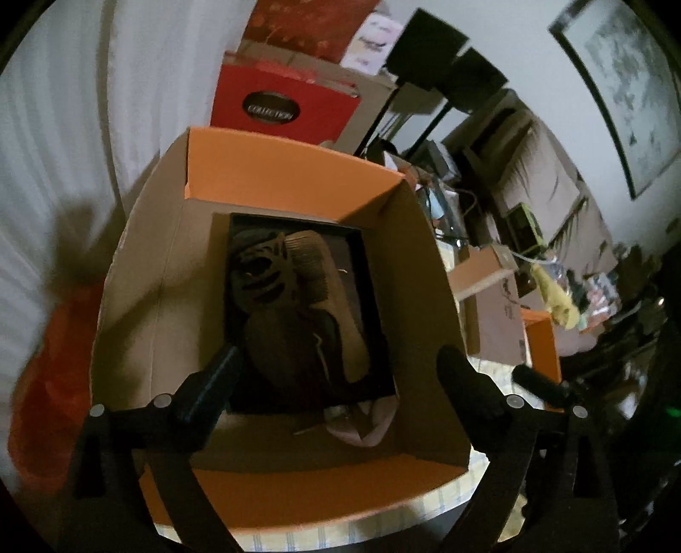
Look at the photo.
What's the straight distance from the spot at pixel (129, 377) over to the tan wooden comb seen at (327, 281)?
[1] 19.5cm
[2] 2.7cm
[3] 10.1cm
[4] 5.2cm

1

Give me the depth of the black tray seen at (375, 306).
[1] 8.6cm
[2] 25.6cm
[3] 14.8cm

2

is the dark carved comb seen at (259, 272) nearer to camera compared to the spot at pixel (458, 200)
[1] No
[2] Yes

2

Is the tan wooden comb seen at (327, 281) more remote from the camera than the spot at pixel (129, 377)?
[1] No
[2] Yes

2

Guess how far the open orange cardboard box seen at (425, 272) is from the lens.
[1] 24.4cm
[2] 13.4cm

1

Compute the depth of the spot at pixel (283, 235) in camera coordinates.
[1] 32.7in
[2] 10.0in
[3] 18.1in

2

